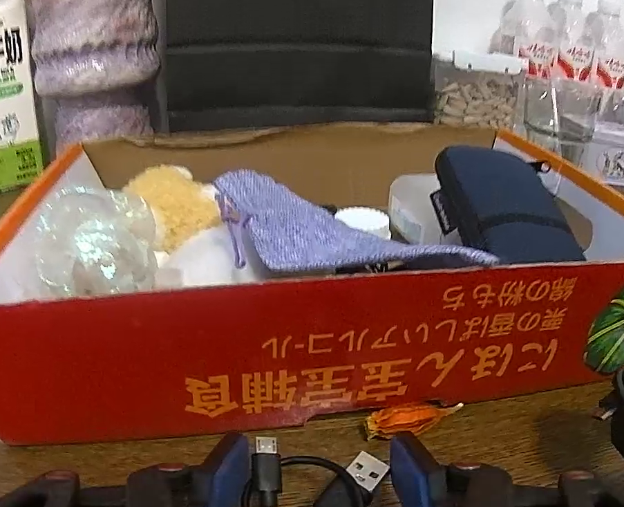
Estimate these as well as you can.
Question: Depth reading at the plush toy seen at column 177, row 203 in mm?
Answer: 274

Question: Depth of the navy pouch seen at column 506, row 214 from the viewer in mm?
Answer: 254

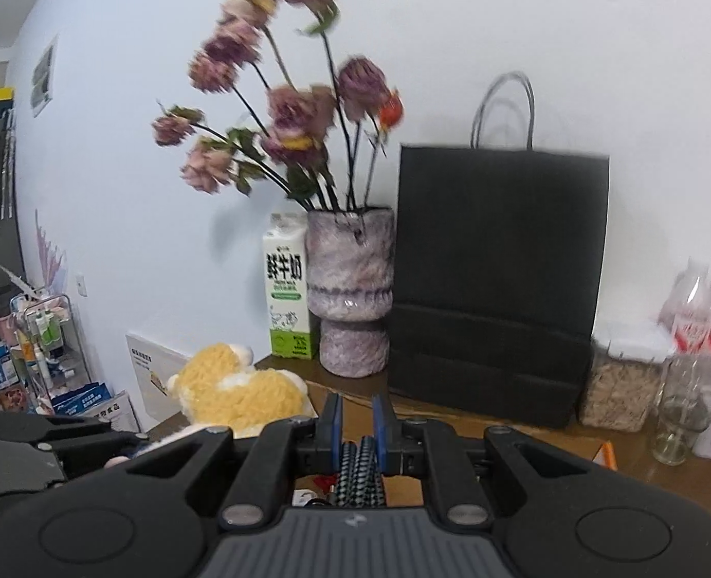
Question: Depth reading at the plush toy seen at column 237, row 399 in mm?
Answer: 188

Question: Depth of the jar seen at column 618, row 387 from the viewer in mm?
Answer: 378

